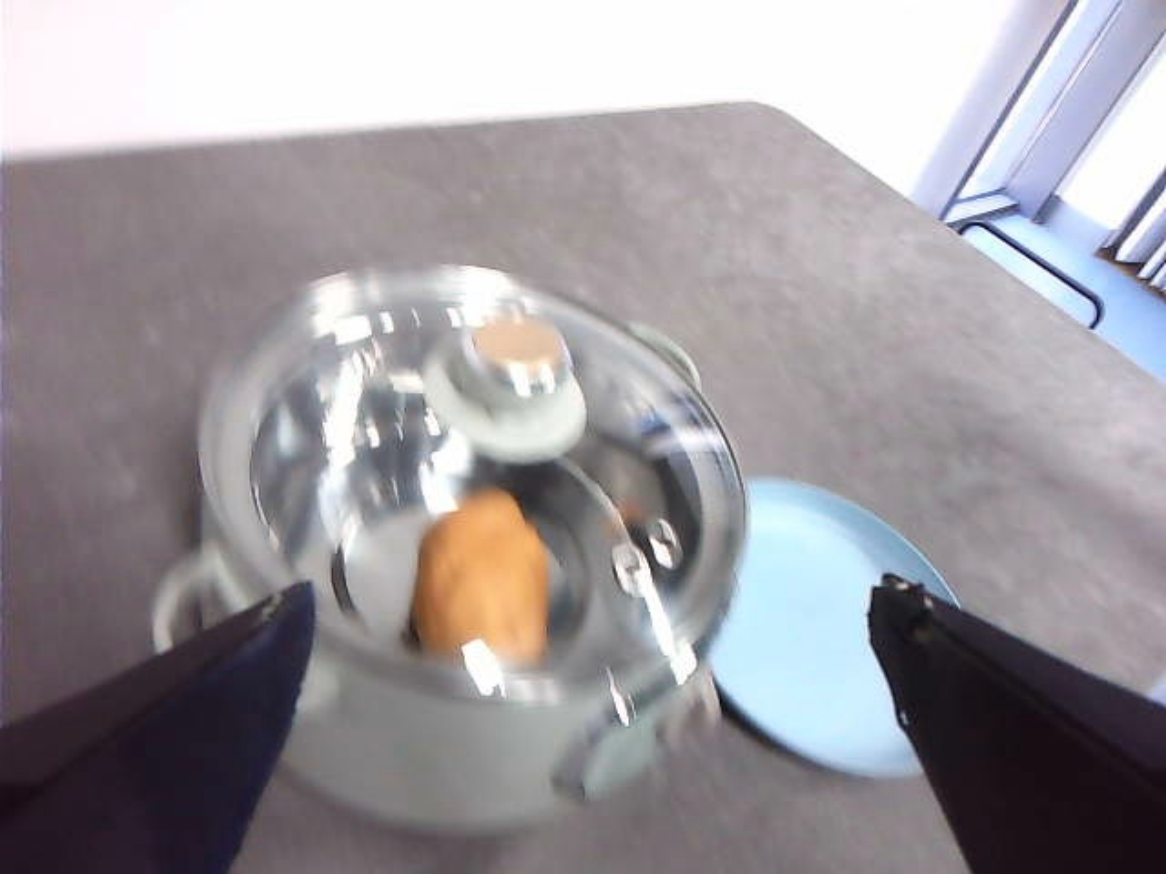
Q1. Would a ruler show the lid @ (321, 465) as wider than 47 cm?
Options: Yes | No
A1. No

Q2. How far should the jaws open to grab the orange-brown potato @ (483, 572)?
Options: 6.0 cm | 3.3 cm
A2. 6.0 cm

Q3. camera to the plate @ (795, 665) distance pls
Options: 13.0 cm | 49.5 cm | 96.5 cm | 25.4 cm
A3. 49.5 cm

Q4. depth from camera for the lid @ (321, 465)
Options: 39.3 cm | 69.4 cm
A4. 39.3 cm

